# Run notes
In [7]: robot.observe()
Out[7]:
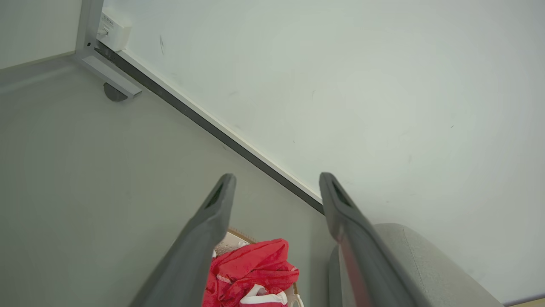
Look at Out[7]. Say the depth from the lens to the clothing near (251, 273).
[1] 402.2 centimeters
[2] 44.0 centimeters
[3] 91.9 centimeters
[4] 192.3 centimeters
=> [2] 44.0 centimeters
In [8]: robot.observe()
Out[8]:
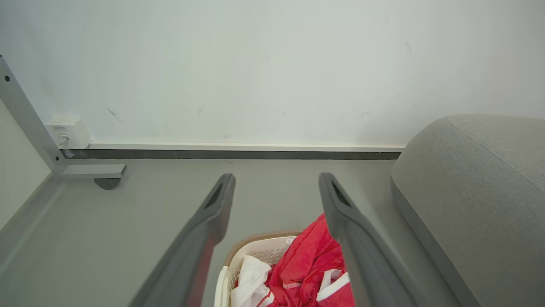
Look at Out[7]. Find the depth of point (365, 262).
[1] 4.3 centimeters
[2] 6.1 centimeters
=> [2] 6.1 centimeters
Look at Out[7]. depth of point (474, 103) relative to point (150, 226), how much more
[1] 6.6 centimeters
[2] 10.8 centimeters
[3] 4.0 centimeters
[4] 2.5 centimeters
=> [2] 10.8 centimeters
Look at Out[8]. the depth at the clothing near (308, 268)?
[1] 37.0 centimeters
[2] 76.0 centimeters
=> [1] 37.0 centimeters
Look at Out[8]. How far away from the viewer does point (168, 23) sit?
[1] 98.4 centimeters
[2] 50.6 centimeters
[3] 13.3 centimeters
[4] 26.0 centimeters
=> [2] 50.6 centimeters
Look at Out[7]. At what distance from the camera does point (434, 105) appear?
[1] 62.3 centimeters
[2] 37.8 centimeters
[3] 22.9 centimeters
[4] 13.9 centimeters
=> [1] 62.3 centimeters
